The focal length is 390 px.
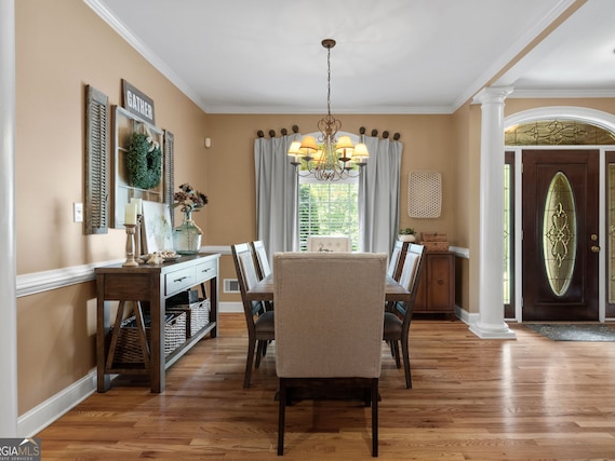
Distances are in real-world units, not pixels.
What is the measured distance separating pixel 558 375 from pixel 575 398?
0.44 metres

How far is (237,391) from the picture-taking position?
8.86ft

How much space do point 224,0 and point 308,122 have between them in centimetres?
251

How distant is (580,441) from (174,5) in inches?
145

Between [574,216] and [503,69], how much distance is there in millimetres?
2169

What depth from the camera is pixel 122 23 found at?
119 inches

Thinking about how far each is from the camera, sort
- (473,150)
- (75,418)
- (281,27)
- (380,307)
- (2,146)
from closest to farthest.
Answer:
(2,146) < (380,307) < (75,418) < (281,27) < (473,150)

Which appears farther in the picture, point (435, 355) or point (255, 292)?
point (435, 355)

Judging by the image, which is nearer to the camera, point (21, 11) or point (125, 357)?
point (21, 11)

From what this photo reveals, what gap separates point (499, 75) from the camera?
12.0 ft

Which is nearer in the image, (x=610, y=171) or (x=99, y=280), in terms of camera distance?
(x=99, y=280)

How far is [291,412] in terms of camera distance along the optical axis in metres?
2.37

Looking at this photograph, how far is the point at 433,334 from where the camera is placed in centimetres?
411

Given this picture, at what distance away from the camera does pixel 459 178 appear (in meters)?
4.84

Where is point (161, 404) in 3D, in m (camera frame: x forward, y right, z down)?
(2.51, -0.93, 1.11)

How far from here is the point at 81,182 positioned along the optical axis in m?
2.59

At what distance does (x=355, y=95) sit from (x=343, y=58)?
1041mm

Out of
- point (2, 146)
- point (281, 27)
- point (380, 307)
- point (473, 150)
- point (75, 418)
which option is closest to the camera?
point (2, 146)

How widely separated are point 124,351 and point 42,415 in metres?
0.58

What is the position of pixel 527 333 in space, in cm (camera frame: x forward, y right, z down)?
(416, 240, 112)

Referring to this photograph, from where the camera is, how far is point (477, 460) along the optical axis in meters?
1.87

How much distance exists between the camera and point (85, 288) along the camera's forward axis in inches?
103

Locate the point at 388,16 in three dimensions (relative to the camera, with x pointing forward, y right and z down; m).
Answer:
(2.87, 0.60, -1.59)
